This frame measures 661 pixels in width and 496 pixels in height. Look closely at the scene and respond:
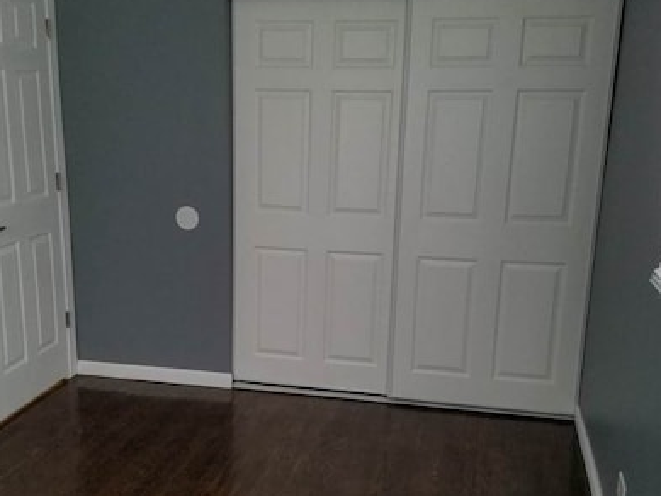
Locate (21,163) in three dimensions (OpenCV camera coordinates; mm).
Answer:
(-1470, -397, 3379)

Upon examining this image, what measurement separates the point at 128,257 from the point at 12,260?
61 cm

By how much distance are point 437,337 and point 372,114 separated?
1.14m

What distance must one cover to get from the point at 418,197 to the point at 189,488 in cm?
170

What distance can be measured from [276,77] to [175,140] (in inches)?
23.5

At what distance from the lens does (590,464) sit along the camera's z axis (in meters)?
2.95

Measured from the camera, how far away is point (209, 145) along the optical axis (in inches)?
141

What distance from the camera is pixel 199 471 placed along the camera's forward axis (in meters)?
2.90

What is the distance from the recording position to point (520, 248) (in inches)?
135

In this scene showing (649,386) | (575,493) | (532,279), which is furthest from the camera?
(532,279)

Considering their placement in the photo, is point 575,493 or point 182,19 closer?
point 575,493

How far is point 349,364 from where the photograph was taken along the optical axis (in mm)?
3712

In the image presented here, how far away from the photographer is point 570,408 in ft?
11.5

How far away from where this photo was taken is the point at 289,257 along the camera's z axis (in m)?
3.68

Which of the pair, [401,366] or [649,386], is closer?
[649,386]

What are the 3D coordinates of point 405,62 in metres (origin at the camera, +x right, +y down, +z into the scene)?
(0.34, -0.86, 3.38)

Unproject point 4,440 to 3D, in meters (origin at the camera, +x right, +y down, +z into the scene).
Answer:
(-1.47, 0.87, 3.12)

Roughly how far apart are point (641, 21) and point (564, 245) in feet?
3.39

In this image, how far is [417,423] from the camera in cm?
344

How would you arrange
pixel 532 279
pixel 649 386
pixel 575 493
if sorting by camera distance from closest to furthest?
pixel 649 386 → pixel 575 493 → pixel 532 279

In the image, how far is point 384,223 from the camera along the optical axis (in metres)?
3.55

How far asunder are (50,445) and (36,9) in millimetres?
2057
